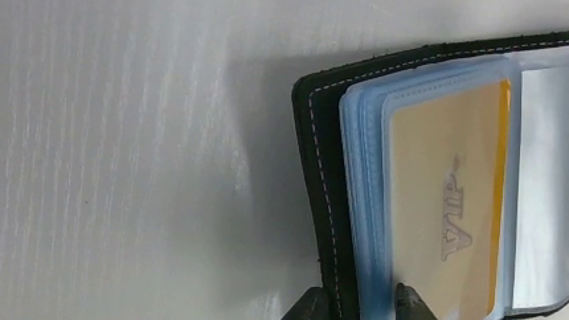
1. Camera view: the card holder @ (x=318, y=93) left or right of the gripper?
left
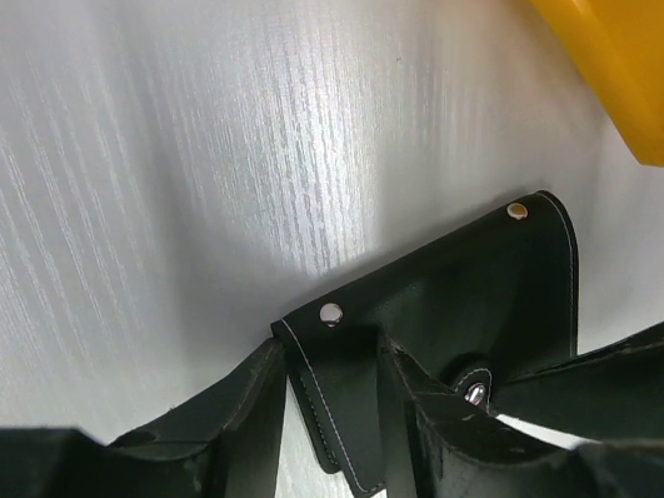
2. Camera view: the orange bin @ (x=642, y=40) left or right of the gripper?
right
